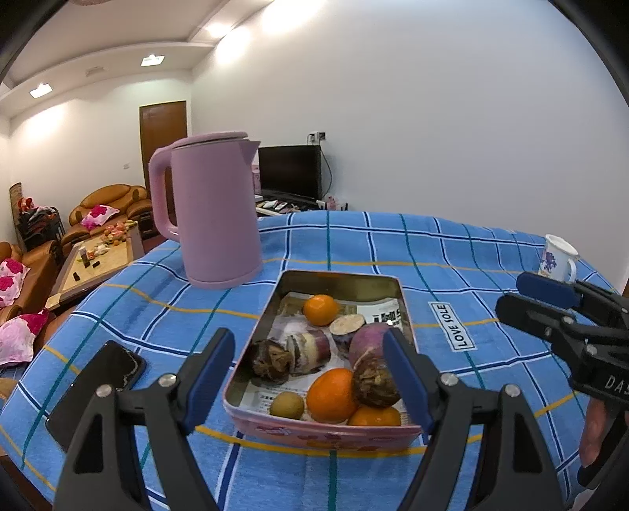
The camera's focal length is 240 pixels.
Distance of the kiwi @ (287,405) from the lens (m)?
0.165 m
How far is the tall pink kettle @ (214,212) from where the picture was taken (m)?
0.307 m
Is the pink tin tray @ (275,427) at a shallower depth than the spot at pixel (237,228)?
yes
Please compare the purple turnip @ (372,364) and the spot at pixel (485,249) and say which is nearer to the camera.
the purple turnip @ (372,364)
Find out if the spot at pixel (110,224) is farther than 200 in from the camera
no
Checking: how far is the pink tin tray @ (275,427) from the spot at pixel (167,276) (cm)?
31.8 cm
